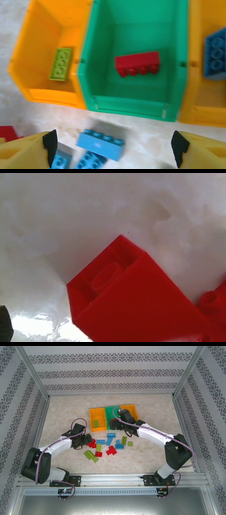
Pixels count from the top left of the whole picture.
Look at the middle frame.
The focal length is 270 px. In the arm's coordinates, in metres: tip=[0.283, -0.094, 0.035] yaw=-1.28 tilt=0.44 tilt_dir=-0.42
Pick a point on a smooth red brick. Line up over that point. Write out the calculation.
Smooth red brick: pixel (135, 309)
Where the gripper would land: (125, 320)
Gap right in the picture ≈ 0.001 m
Gap up in the picture ≈ 0.007 m
Picture right, in the arm's axes = (cos(yaw), sin(yaw)) = (cos(-1.28), sin(-1.28)) = (0.287, -0.958)
Picture up, in the arm's axes = (-sin(yaw), cos(yaw)) = (0.958, 0.287)
Move = gap right × picture right + gap up × picture up = 0.001 × (0.287, -0.958) + 0.007 × (0.958, 0.287) = (0.007, 0.001) m
Target = tip + move = (0.283, -0.094) + (0.007, 0.001) = (0.290, -0.093) m
Distance to move = √(0.007² + 0.001²) = 0.007 m
Lined up to begin with (within 0.02 m)? 0.007 < 0.02, so yes
